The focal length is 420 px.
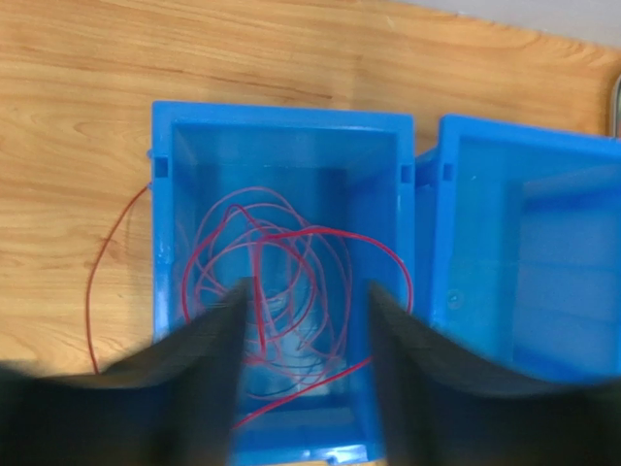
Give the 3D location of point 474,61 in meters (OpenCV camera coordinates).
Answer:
(0.152, -0.158, 0.385)

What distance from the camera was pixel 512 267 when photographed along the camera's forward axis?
0.38m

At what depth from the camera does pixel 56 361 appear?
12.47 inches

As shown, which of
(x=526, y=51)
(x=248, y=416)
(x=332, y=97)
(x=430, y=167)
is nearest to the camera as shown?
(x=430, y=167)

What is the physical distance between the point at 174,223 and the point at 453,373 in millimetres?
194

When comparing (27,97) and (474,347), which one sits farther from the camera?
(474,347)

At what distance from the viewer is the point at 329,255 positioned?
1.159 feet

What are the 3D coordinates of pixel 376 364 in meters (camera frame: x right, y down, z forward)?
(0.019, 0.038, 0.121)

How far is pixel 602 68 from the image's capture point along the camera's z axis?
0.41m

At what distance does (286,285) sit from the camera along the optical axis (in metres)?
0.35

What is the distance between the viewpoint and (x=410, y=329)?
0.10 m

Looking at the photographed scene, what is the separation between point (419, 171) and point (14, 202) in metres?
0.30

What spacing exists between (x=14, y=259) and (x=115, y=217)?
0.08m

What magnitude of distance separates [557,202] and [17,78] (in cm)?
43.8

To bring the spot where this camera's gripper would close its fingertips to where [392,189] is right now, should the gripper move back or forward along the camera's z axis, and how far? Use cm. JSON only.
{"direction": "forward", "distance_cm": 10.9}

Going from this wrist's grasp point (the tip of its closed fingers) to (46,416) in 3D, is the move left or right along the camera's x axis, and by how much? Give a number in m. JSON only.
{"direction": "left", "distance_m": 0.024}

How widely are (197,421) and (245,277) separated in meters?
0.27

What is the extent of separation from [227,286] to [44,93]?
20.4 cm

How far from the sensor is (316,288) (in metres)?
0.35

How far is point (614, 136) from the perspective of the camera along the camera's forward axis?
0.39 metres

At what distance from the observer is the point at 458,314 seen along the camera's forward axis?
1.227 feet

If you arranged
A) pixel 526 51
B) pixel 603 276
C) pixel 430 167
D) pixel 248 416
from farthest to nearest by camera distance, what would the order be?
1. pixel 526 51
2. pixel 248 416
3. pixel 603 276
4. pixel 430 167

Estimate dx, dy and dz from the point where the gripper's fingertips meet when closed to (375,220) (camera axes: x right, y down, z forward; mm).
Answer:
(46, -28, 139)

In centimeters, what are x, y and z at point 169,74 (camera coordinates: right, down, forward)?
(-11.3, -12.7, 33.6)

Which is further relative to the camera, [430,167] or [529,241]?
[529,241]

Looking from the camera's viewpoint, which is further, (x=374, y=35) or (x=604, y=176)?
(x=374, y=35)

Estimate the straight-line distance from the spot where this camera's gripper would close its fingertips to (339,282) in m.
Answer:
0.21
